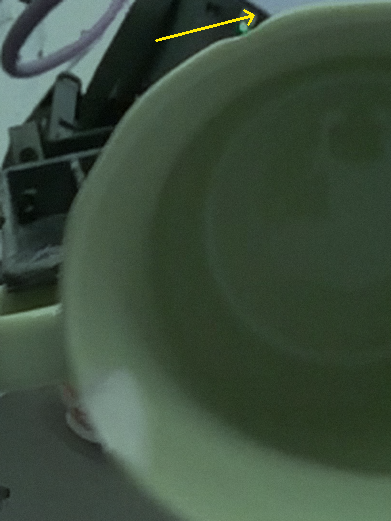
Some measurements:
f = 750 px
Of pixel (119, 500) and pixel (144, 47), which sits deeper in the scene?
pixel (119, 500)
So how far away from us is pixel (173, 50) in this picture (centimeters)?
30.8
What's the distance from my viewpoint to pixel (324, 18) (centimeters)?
11.3
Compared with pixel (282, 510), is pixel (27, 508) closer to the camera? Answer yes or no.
no
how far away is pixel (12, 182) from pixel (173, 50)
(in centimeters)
11.1
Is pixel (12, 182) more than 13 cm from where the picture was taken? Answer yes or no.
yes
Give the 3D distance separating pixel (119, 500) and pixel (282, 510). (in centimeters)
54.0
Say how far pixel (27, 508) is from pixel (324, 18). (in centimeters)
53.2
